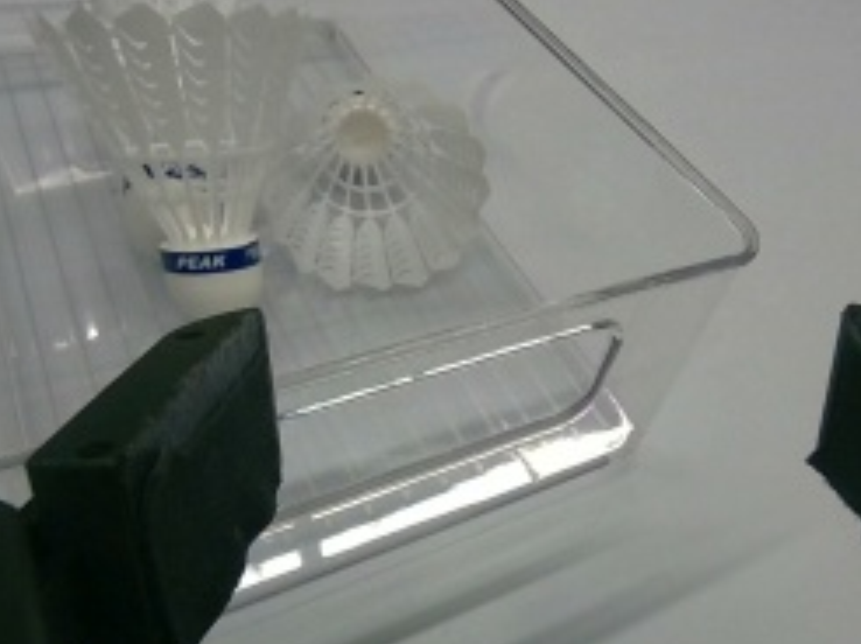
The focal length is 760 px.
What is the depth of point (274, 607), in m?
0.17
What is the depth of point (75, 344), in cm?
20.7
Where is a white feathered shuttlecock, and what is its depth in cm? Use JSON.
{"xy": [376, 194], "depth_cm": 25.7}
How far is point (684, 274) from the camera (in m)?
0.15
